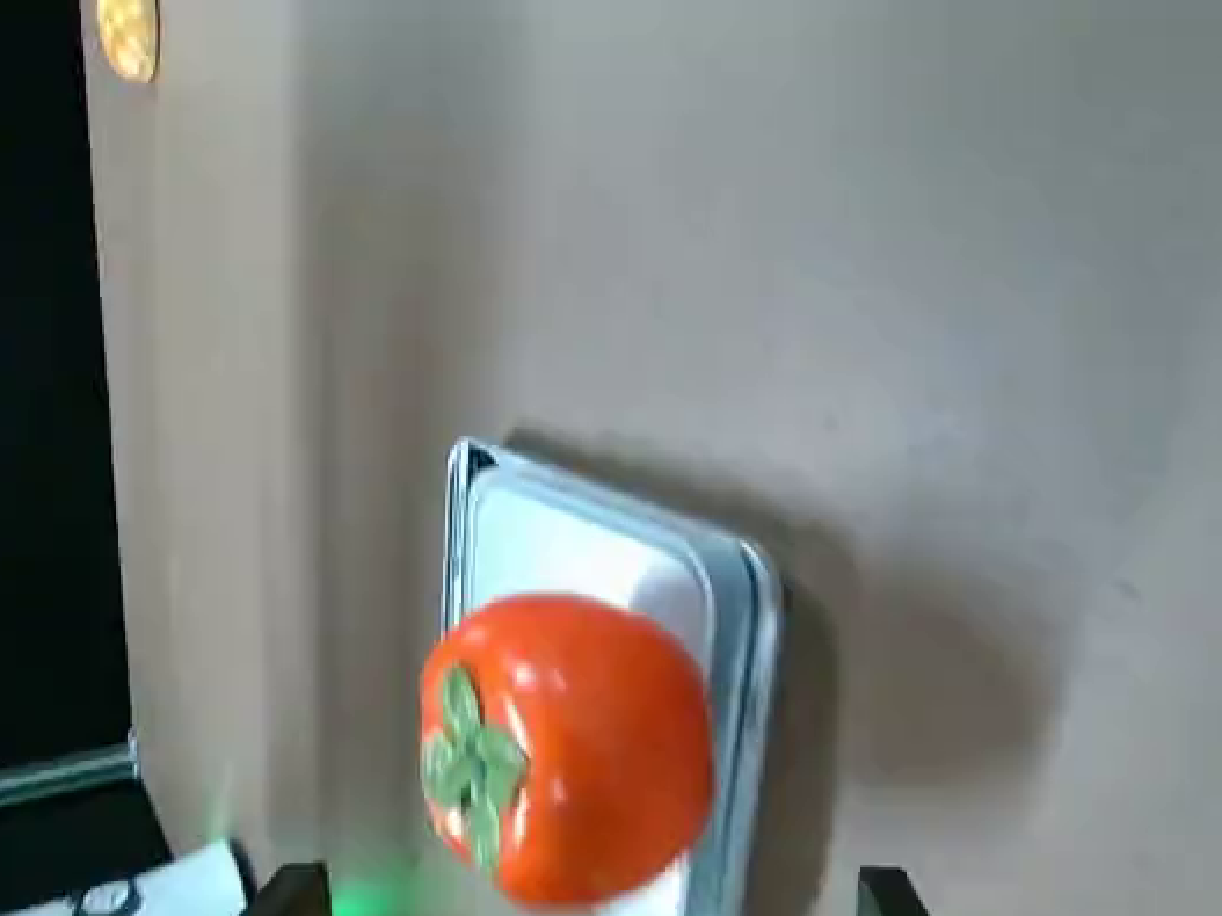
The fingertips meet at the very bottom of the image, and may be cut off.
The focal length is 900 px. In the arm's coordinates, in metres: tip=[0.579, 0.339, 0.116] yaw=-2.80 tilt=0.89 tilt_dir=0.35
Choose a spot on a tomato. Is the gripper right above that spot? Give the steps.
Tomato: pixel (566, 736)
Spot straight below the gripper: (973, 735)
Offset right in the image: about -0.048 m
Offset up in the image: about 0.008 m
Image right, in the arm's axes = (cos(yaw), sin(yaw)) = (cos(-2.80), sin(-2.80)) = (-0.942, -0.335)
Image up, in the arm's axes = (-sin(yaw), cos(yaw)) = (0.335, -0.942)
Move = offset right * image right + offset up * image up = -0.048 * (-0.942, -0.335) + 0.008 * (0.335, -0.942) = (0.048, 0.009) m
New position = tip + move = (0.579, 0.339) + (0.048, 0.009) = (0.627, 0.348) m
Distance to move = sqrt(0.048^2 + 0.009^2) = 0.049 m
Lined up (within 0.02 m)? 0.049 >= 0.02, so no
